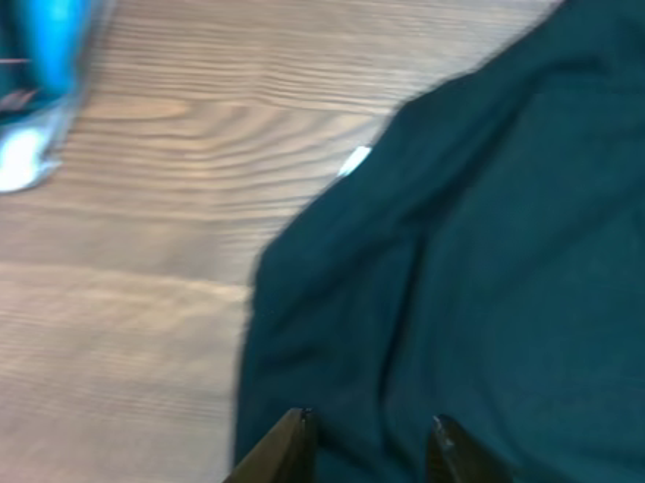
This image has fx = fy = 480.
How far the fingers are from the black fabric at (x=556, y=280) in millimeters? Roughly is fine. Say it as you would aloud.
Two hundred fifty-two millimetres
